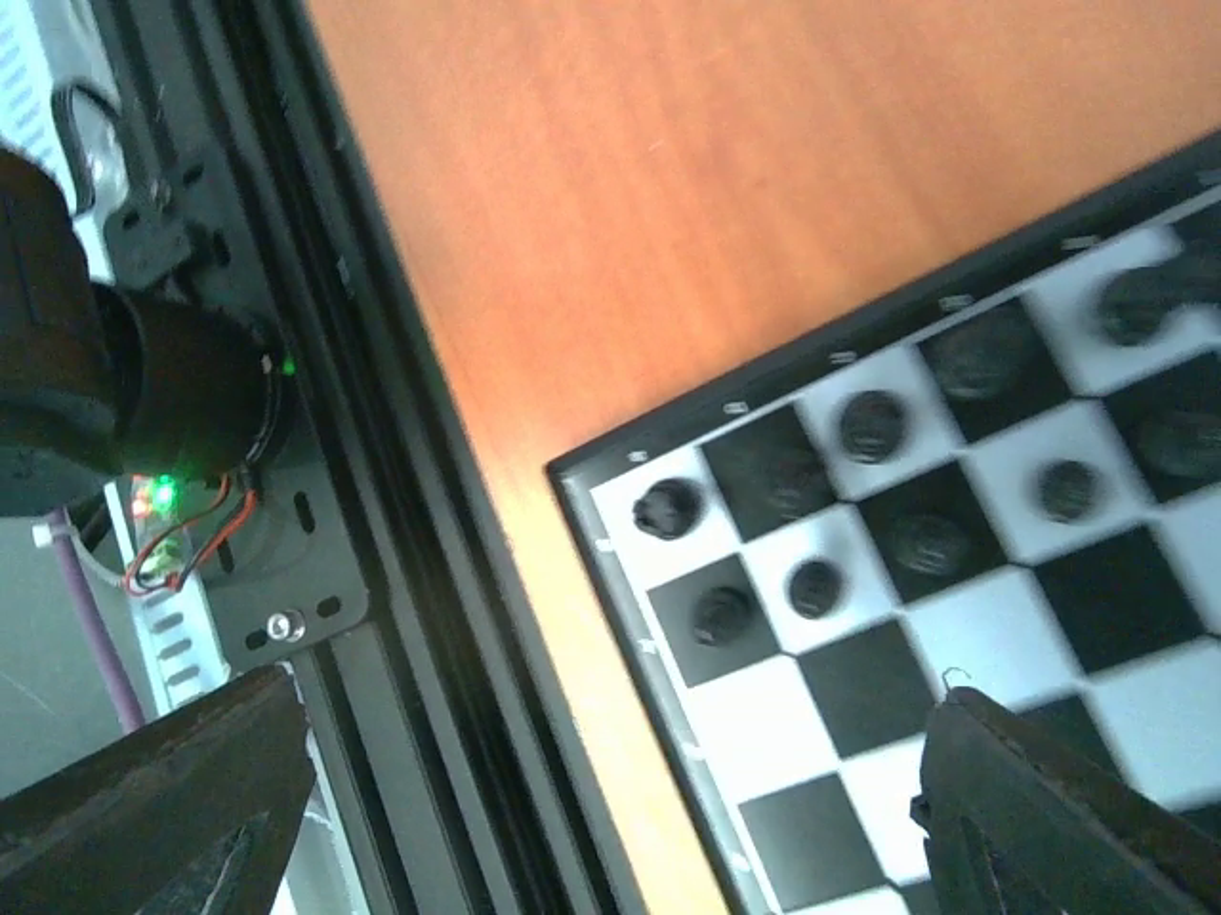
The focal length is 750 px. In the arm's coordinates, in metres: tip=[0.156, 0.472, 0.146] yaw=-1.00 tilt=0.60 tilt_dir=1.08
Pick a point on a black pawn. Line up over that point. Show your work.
Black pawn: at (815, 586)
Spot straight below the gripper: (755, 605)
Error right in the picture ≈ 0.017 m
Error up in the picture ≈ 0.006 m
Picture right, in the arm's axes = (cos(yaw), sin(yaw)) = (cos(-1.00), sin(-1.00)) = (0.540, -0.841)
Picture up, in the arm's axes = (-sin(yaw), cos(yaw)) = (0.841, 0.540)
Move = error right * picture right + error up * picture up = 0.017 * (0.540, -0.841) + 0.006 * (0.841, 0.540) = (0.014, -0.011) m
New position = tip + move = (0.156, 0.472) + (0.014, -0.011) = (0.170, 0.461) m
Length of the move = sqrt(0.014^2 + (-0.011)^2) = 0.018 m
Lined up to begin with (within 0.02 m)? 0.018 < 0.02, so yes
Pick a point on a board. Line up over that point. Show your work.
Board: at (960, 487)
Spot straight below the gripper: (755, 605)
Error right in the picture ≈ 0.053 m
Error up in the picture ≈ 0.033 m
Picture right, in the arm's axes = (cos(yaw), sin(yaw)) = (cos(-1.00), sin(-1.00)) = (0.540, -0.841)
Picture up, in the arm's axes = (-sin(yaw), cos(yaw)) = (0.841, 0.540)
Move = error right * picture right + error up * picture up = 0.053 * (0.540, -0.841) + 0.033 * (0.841, 0.540) = (0.056, -0.027) m
New position = tip + move = (0.156, 0.472) + (0.056, -0.027) = (0.212, 0.445) m
Length of the move = sqrt(0.056^2 + (-0.027)^2) = 0.062 m
Lined up to begin with (within 0.02 m)? 0.062 >= 0.02, so no
